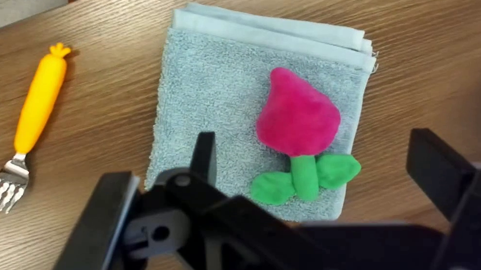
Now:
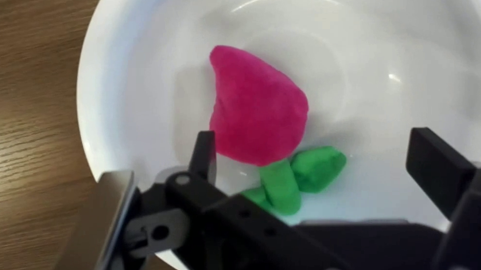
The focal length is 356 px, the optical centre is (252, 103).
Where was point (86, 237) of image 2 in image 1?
on the gripper
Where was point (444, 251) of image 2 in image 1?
on the gripper
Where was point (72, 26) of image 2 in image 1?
[406, 106]
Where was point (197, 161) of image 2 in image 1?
on the gripper
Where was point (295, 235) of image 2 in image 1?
on the gripper
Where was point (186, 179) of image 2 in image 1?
on the gripper
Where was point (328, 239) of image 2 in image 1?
on the gripper
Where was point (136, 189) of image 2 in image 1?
on the gripper
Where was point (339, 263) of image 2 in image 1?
on the gripper
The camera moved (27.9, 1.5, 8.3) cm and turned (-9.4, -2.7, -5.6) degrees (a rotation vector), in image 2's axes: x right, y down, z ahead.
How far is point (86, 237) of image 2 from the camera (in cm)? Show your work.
Same point in image 1: it moves with the camera, so can't triangulate
Estimated depth ≈ 9.1 cm
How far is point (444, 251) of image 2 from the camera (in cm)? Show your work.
Same point in image 1: it moves with the camera, so can't triangulate
Estimated depth ≈ 8.5 cm
